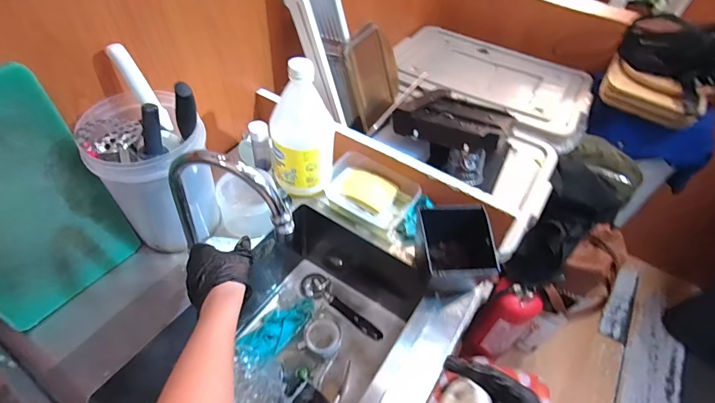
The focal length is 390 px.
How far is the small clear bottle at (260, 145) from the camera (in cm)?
73.1
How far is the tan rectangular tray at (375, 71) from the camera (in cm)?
98.6
